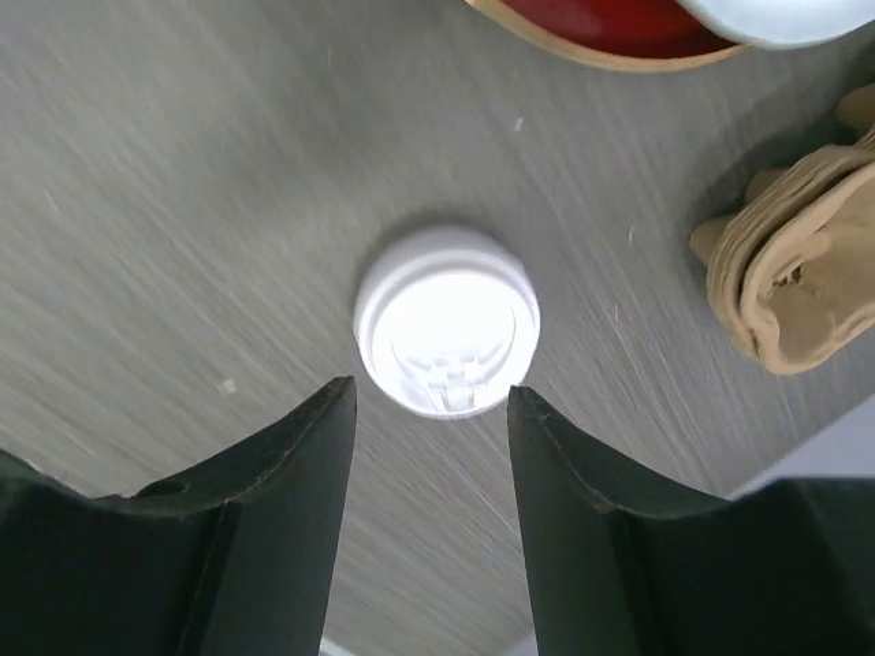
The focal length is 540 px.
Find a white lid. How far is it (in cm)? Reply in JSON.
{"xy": [447, 317], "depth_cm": 25.1}
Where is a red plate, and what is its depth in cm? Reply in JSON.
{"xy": [626, 28], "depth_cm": 23.6}
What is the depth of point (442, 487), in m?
0.347
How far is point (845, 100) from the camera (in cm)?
29.7
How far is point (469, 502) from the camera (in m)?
0.361
